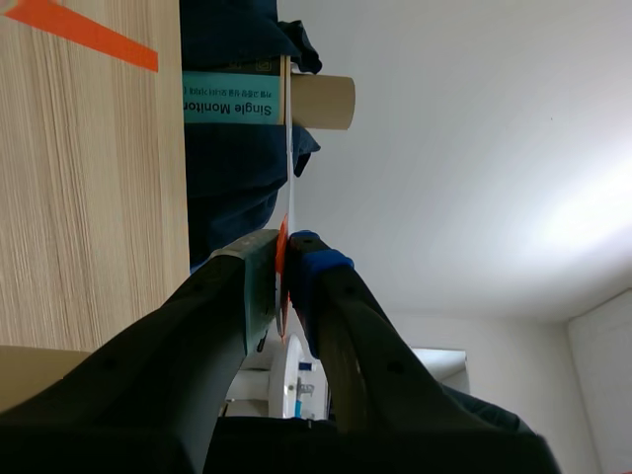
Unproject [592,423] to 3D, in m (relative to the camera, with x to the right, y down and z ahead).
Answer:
(1.505, 1.045, 2.115)

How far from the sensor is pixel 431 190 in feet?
4.49

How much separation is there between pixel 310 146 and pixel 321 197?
80.5 centimetres

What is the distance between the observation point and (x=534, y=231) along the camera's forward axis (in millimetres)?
1533

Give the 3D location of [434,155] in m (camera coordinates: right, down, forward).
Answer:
(0.354, -0.252, 1.220)

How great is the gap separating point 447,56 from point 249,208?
664 millimetres

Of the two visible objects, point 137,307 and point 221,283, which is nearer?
point 221,283

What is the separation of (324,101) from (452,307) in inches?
78.34

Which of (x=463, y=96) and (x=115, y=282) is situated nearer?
(x=115, y=282)

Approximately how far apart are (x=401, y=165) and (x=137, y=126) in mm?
1026

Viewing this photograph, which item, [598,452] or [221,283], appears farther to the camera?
[598,452]

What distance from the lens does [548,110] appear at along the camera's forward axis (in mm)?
1042

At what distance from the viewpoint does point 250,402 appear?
2183mm

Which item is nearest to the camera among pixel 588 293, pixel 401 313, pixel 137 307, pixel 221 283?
pixel 221 283

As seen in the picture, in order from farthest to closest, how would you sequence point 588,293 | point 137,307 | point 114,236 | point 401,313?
point 401,313 → point 588,293 → point 137,307 → point 114,236

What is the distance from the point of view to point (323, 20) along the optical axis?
34.77 inches

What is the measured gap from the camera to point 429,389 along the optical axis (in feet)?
0.20

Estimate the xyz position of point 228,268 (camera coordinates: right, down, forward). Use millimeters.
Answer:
(-23, 8, 95)

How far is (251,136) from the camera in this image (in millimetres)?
520

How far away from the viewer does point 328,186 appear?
4.590 ft

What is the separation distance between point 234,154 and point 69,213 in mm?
279

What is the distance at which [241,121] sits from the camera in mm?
529

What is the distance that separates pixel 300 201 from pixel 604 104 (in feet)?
3.24
